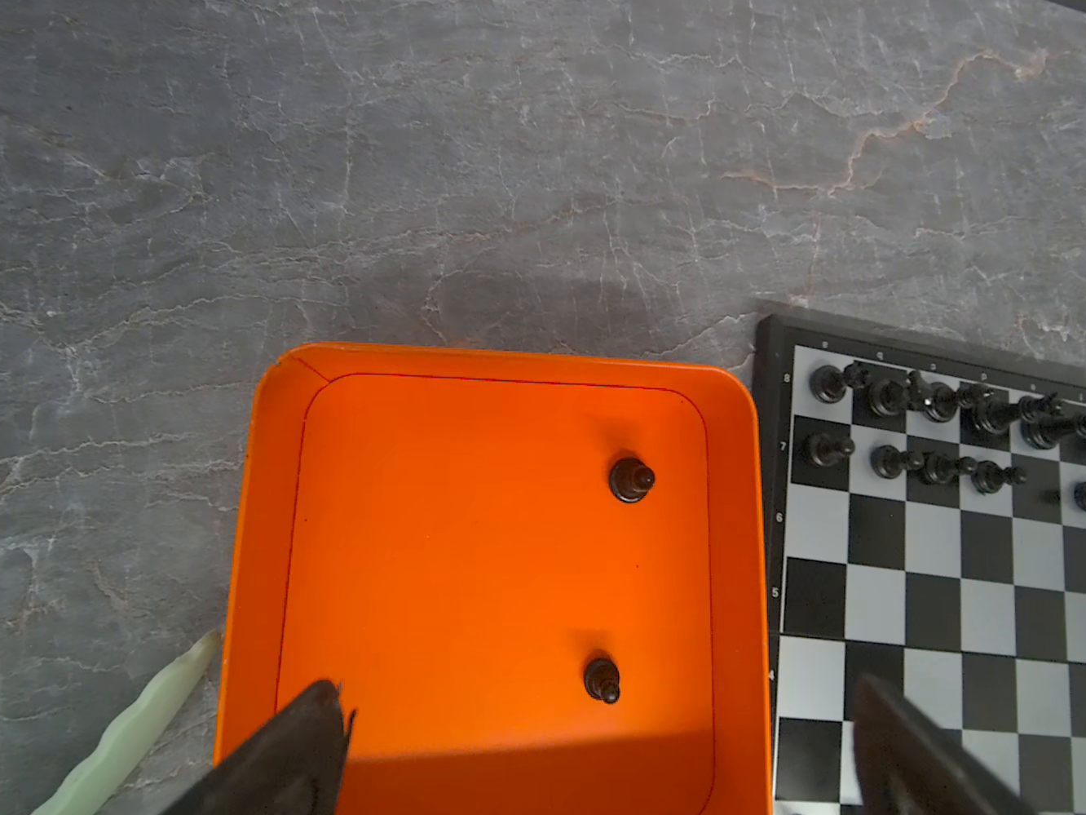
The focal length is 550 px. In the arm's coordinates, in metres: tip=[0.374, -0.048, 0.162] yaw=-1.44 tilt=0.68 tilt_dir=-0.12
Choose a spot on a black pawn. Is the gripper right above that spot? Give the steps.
Black pawn: pixel (886, 460)
Going straight down, the gripper lands at: (527, 588)
Gap right in the picture ≈ 0.169 m
Gap up in the picture ≈ 0.052 m
Picture right, in the arm's axes = (cos(yaw), sin(yaw)) = (cos(-1.44), sin(-1.44)) = (0.130, -0.991)
Picture up, in the arm's axes = (-sin(yaw), cos(yaw)) = (0.991, 0.130)
Move = gap right · picture right + gap up · picture up = 0.169 · (0.130, -0.991) + 0.052 · (0.991, 0.130) = (0.074, -0.161) m
Target = tip + move = (0.374, -0.048) + (0.074, -0.161) = (0.448, -0.209) m
Distance to move = √(0.074² + (-0.161)²) = 0.177 m
Lined up (within 0.02 m)? 0.177 ≥ 0.02, so no
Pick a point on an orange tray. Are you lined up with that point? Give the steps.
Orange tray: pixel (446, 562)
Going straight down, the gripper lands at: (527, 588)
Gap right in the picture ≈ -0.035 m
Gap up in the picture ≈ 0.012 m
Picture right, in the arm's axes = (cos(yaw), sin(yaw)) = (cos(-1.44), sin(-1.44)) = (0.130, -0.991)
Picture up, in the arm's axes = (-sin(yaw), cos(yaw)) = (0.991, 0.130)
Move = gap right · picture right + gap up · picture up = -0.035 · (0.130, -0.991) + 0.012 · (0.991, 0.130) = (0.007, 0.036) m
Target = tip + move = (0.374, -0.048) + (0.007, 0.036) = (0.381, -0.012) m
Distance to move = √(0.007² + 0.036²) = 0.037 m
Lined up (within 0.02 m)? 0.037 ≥ 0.02, so no
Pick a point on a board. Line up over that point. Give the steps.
Board: pixel (1039, 617)
Going straight down, the gripper lands at: (527, 588)
Gap right in the picture ≈ 0.258 m
Gap up in the picture ≈ -0.020 m
Picture right, in the arm's axes = (cos(yaw), sin(yaw)) = (cos(-1.44), sin(-1.44)) = (0.130, -0.991)
Picture up, in the arm's axes = (-sin(yaw), cos(yaw)) = (0.991, 0.130)
Move = gap right · picture right + gap up · picture up = 0.258 · (0.130, -0.991) + (-0.020) · (0.991, 0.130) = (0.014, -0.258) m
Target = tip + move = (0.374, -0.048) + (0.014, -0.258) = (0.388, -0.306) m
Distance to move = √(0.014² + (-0.258)²) = 0.258 m
Already lined up (within 0.02 m)? 0.258 ≥ 0.02, so no
